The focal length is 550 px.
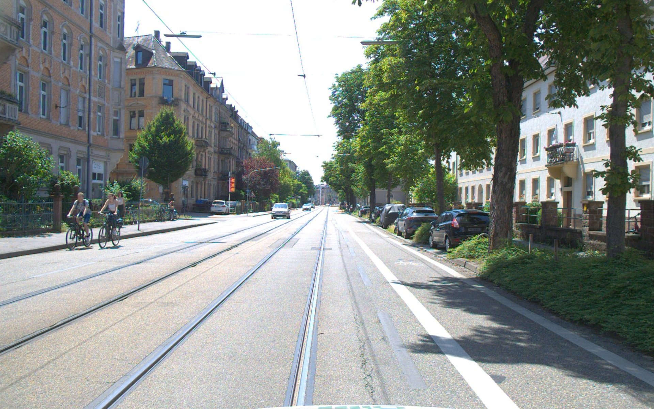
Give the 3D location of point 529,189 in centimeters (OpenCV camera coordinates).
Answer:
(1439, -81, 4014)

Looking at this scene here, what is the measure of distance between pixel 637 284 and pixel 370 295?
3.94m

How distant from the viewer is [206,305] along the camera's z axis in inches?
321

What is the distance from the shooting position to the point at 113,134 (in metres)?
43.4

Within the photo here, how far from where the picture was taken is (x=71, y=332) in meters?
6.16

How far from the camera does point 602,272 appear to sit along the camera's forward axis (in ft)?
26.4

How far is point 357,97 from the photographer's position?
54198 mm

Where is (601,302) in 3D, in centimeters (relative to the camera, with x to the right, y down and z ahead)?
(373, 134, 763)

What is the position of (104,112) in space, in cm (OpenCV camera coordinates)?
(-1739, -643, 4186)

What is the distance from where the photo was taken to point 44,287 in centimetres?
938

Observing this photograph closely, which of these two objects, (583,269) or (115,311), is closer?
(115,311)

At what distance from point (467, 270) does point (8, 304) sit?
9930 mm

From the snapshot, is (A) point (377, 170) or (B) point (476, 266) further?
(A) point (377, 170)

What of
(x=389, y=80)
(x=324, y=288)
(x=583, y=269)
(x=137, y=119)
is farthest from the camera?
(x=137, y=119)

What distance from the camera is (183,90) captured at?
209ft

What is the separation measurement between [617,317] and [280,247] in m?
13.0

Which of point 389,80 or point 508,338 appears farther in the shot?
point 389,80

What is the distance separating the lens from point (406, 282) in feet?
36.5

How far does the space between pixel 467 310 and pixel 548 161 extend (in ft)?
96.5

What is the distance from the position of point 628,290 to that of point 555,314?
1283 millimetres

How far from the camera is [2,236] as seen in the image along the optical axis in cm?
1894

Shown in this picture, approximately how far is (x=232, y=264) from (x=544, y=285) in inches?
284

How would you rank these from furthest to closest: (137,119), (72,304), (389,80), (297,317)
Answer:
(137,119) → (389,80) → (72,304) → (297,317)
